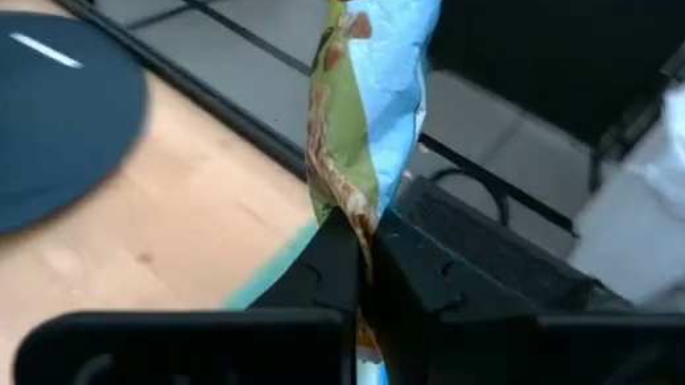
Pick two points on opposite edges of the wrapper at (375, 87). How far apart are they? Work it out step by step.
Physical size ≈ 2.8 cm
Endpoints: (312, 77), (423, 96)
Apparent size = sqrt((423 - 312)^2 + (96 - 77)^2) = 113 px
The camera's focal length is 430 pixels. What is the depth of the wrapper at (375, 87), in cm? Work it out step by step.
Depth = focal length * physical size / apparent size = 430 * 2.8 / 113 = 10.7 cm
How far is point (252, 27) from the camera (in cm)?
221.5
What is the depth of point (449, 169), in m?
1.648
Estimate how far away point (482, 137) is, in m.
1.870
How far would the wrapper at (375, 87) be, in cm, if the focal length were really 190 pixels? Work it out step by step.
Depth = focal length * physical size / apparent size = 190 * 2.8 / 113 = 4.7 cm
